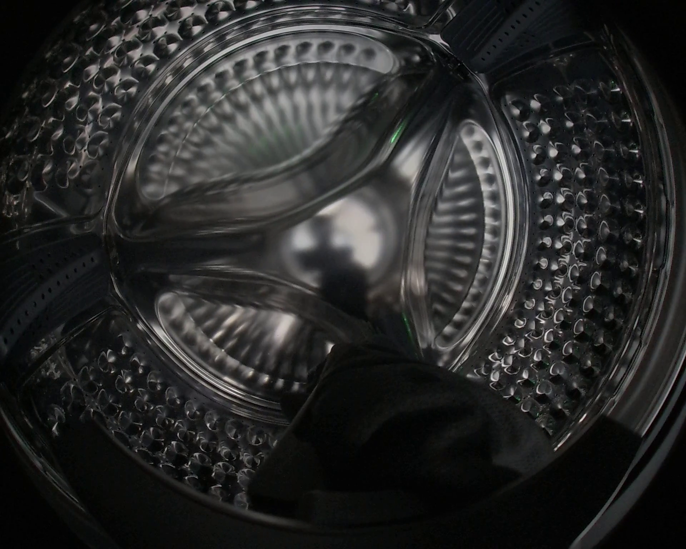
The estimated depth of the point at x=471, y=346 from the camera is 22.7cm.
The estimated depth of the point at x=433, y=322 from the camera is 21.0cm.
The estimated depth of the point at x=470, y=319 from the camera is 22.2cm.
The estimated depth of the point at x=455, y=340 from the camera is 22.3cm.
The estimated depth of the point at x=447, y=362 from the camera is 22.2cm.
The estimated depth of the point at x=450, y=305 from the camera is 21.5cm.
